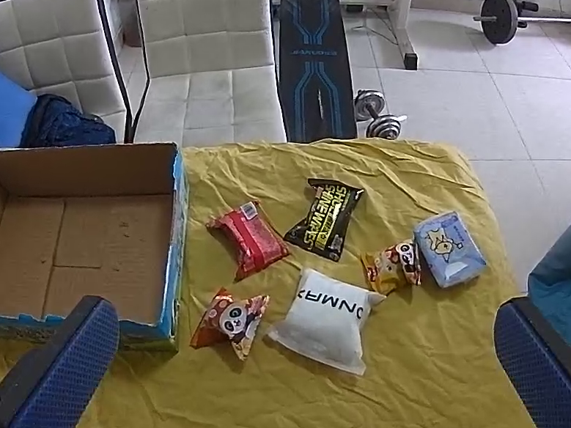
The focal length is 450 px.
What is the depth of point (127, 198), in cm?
65.1
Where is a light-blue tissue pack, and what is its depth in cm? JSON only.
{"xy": [449, 256], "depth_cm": 57.4}
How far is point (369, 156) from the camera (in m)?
0.73
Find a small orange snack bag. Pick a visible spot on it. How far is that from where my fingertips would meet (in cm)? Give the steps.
Where the fingertips would meet: pixel (307, 295), depth ≈ 12.9 cm
Small orange snack bag: pixel (392, 267), depth ≈ 57.0 cm
Ahead = object depth - fingertip depth = 57.0 - 12.9 = 44.1 cm
Right of the fingertips ≈ 11.3 cm
Down from the fingertips ≈ 8.8 cm
Total distance = √(ahead² + right² + down²) = √(44.1² + 11.3² + 8.8²) = 46.4 cm
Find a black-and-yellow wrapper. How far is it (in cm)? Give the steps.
Position in the image: (326, 226)
Opposite edges: (310, 252), (336, 181)
Size in the image = √((336 - 310)² + (252 - 181)²) = 76 px
Real size ≈ 11.2 cm
Distance = focal length × real size / size in the image = 450 × 11.2 / 76 = 66.3 cm
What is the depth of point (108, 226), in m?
0.62
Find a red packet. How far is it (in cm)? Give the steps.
Position in the image: (249, 239)
Opposite edges: (232, 210), (265, 268)
Size in the image = √((265 - 232)² + (268 - 210)²) = 67 px
Real size ≈ 9.3 cm
Distance = focal length × real size / size in the image = 450 × 9.3 / 67 = 62.5 cm
